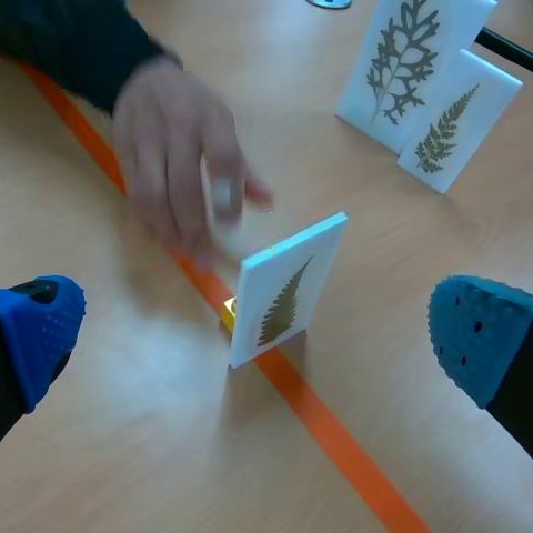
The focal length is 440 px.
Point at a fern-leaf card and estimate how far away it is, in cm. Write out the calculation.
Pixel: (414, 38)
Opposite edges: (369, 28), (444, 76)
Apparent span = √((444 − 369)² + (76 − 28)²) = 89 px
Real span ≈ 7.9 cm
Distance from the camera = focal length × real span ÷ apparent span = 440 × 7.9 ÷ 89 = 39.1 cm
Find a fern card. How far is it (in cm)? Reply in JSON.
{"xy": [479, 91], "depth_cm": 33.6}
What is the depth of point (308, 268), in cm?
23.0
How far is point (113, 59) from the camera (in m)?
0.32
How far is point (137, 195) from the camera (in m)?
0.27
